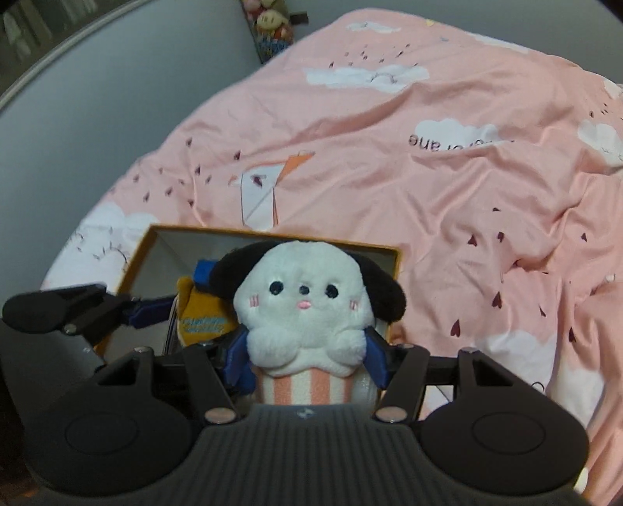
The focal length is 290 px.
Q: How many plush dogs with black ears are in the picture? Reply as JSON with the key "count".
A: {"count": 1}
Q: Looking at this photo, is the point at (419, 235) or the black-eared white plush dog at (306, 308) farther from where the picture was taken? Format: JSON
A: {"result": "point at (419, 235)"}
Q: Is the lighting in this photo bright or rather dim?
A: Rather dim
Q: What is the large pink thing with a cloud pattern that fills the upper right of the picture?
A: It is a piece of pink bedding with white clouds printed on it.
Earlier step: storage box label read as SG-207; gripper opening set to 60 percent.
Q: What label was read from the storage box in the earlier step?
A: SG-207
